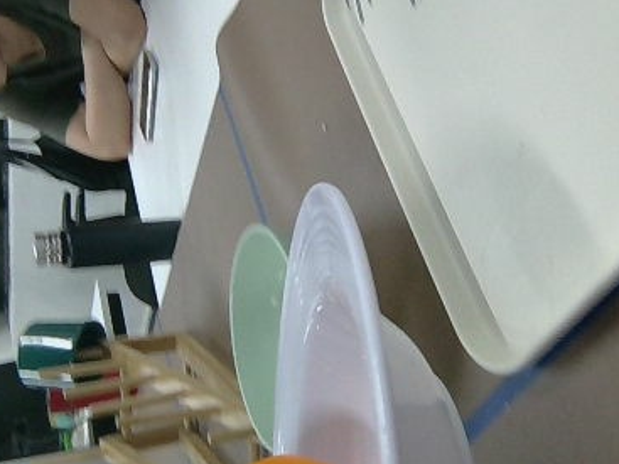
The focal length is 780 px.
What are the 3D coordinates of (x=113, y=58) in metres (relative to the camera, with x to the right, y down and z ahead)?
(-0.364, -0.324, 1.446)

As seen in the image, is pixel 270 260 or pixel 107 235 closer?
pixel 270 260

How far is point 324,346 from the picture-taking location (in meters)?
0.297

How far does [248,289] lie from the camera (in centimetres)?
52.9

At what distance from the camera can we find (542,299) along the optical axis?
1.057ft

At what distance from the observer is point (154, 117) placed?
1372mm

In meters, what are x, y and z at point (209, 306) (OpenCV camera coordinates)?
(-0.097, 0.072, 0.768)

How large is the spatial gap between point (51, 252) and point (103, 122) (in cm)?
42.1

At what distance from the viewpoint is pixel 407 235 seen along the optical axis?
0.420m

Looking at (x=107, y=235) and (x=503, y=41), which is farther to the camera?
(x=107, y=235)

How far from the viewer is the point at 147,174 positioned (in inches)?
56.99

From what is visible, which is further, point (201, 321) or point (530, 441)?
point (201, 321)

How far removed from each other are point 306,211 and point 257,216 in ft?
1.153

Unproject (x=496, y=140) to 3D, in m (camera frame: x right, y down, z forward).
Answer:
(0.083, -0.040, 0.342)

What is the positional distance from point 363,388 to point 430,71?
0.586 ft

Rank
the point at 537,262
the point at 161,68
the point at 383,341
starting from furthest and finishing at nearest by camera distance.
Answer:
the point at 161,68 → the point at 537,262 → the point at 383,341

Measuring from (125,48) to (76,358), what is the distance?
0.801m

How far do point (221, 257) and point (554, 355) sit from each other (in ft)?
1.454

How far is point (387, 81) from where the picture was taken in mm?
425

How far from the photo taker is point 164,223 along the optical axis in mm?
1232

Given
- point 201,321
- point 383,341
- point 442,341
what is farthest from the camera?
point 201,321

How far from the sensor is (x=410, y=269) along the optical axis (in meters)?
0.420

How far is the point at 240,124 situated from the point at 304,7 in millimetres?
161
